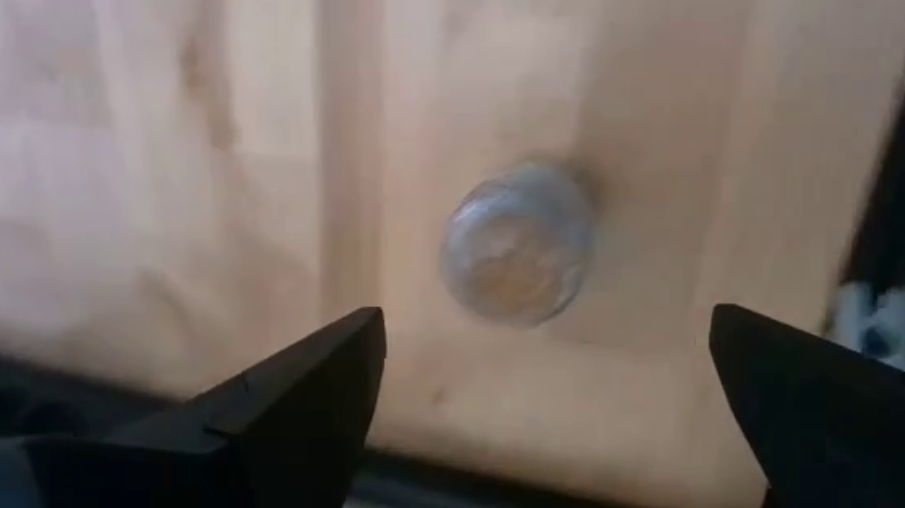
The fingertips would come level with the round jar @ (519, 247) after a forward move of 2.3 cm.
